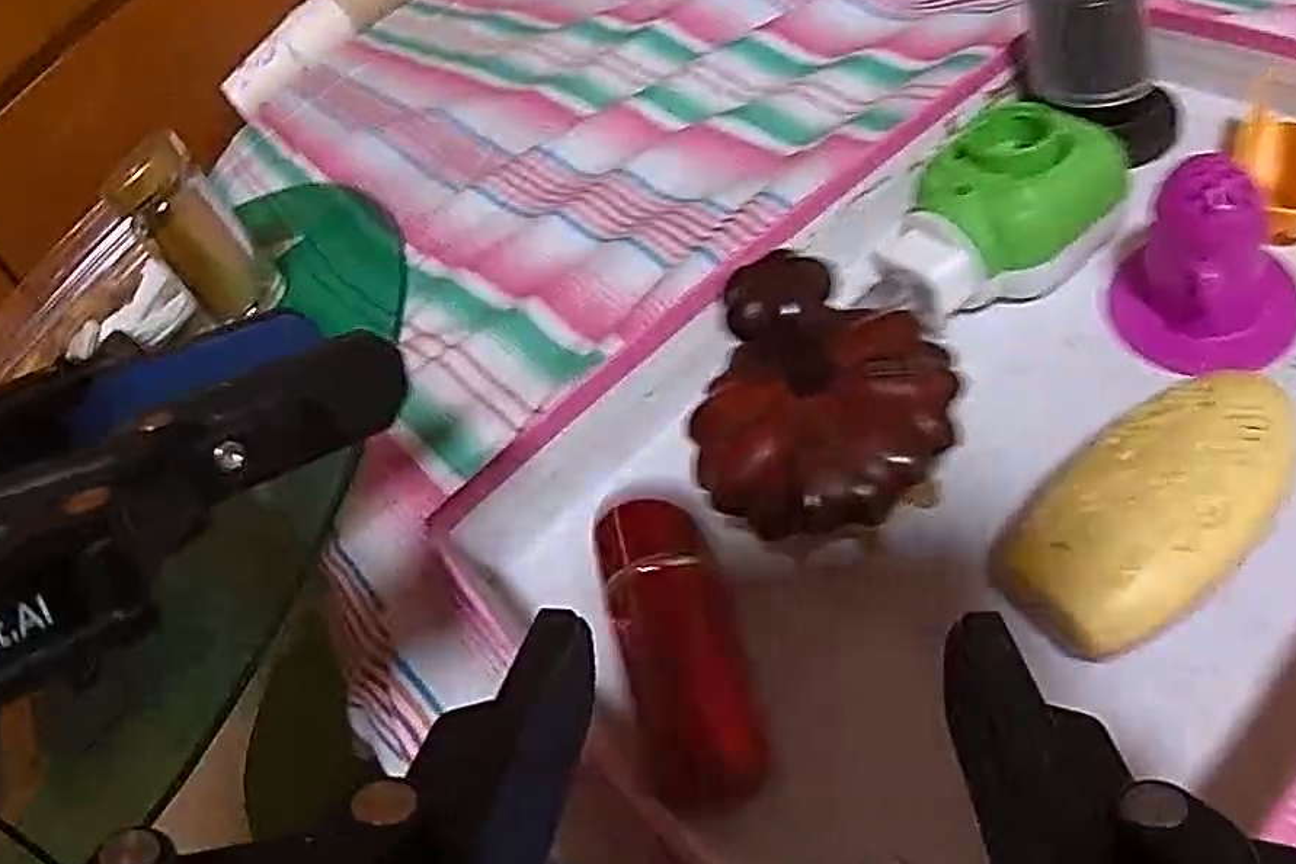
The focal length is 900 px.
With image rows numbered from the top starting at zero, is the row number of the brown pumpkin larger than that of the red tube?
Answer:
no
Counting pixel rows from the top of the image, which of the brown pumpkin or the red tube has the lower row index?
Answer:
the brown pumpkin
